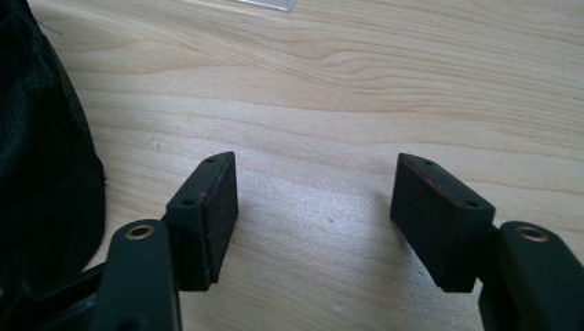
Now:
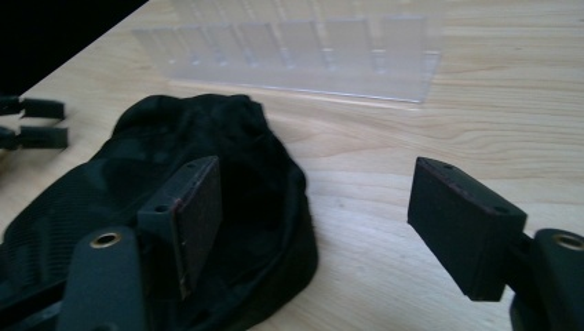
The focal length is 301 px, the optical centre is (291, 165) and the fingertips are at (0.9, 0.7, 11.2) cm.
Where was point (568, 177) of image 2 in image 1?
[440, 112]
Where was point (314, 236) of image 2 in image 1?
[106, 193]
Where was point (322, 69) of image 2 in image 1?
out of view
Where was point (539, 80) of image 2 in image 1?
[420, 1]
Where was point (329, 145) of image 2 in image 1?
[155, 57]
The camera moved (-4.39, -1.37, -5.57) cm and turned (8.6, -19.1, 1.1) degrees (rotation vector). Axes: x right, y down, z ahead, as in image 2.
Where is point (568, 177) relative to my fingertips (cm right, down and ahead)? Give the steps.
In image 1: (440, 112)
Lens distortion: small
Without the rotation = (440, 112) rotated by (-8.6, 19.1, -1.1) degrees = (591, 145)
Disparity in y = 145 - 177 = -32 px
Pixels from centre = 145 - 165 = -20 px
Depth = (focal length × move down - pixels from centre × move ahead) / disparity = (301 × (-1.37) - (-20) × (-5.57)) / (-32) = (-412.37 - 111.4) / (-32) = -523.77 / (-32) = 16.4 cm
Right of the camera ≈ 15.3 cm
Down from the camera ≈ 0.7 cm
Offset = (right, down, depth) - fingertips = (15.3, 0.7, 16.4) - (0.9, 0.7, 11.2) = (14.4, 0.0, 5.2) cm
Is that point where the fingertips would close? no
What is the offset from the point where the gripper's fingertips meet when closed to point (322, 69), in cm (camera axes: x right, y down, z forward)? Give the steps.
In image 1: out of view, so can't triangulate
Estimated depth ≈ 24.1 cm
Right of the camera = (x - centre x) × depth / focal length = (322 - 291) × 24.1 / 301 = 2.5 cm
Down from the camera = (y - centre y) × depth / focal length = (69 - 165) × 24.1 / 301 = -7.7 cm
Offset = (right, down, depth) - fingertips = (2.5, -7.7, 24.1) - (0.9, 0.7, 11.2) = (1.6, -8.4, 12.9) cm
Is that point where the fingertips would close? no
